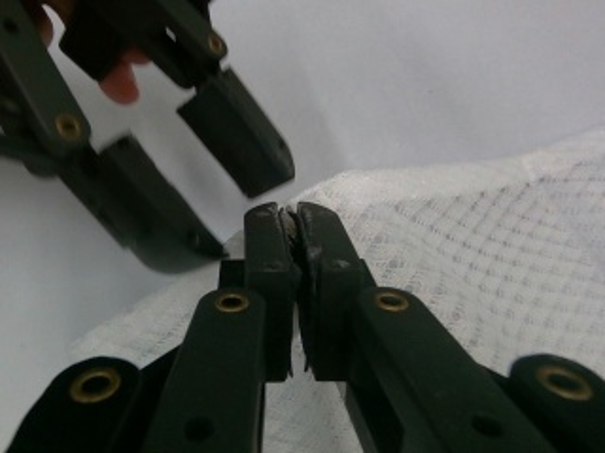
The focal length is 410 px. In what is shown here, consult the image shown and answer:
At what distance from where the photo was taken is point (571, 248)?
0.151 m

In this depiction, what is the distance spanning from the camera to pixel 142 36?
126 millimetres

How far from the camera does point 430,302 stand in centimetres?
14.6

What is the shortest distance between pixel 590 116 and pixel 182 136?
0.176 m

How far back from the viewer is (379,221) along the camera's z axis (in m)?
0.164

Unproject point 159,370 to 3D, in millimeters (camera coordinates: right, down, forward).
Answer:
(-22, 22, 61)

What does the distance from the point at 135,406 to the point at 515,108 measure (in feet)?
0.621

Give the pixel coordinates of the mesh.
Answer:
[509,248]

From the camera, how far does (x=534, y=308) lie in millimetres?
143

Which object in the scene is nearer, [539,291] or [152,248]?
[152,248]

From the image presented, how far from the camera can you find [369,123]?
0.189m

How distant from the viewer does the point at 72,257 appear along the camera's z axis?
16.8 cm

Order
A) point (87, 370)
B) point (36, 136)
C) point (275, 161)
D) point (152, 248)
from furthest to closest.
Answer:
point (275, 161) > point (152, 248) > point (36, 136) > point (87, 370)

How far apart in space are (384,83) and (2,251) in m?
0.193

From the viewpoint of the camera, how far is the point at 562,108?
0.182 m

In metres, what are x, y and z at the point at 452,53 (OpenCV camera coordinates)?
(0.072, -0.083, 0.204)

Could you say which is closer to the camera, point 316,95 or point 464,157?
point 464,157

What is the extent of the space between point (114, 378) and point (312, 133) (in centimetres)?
15.1
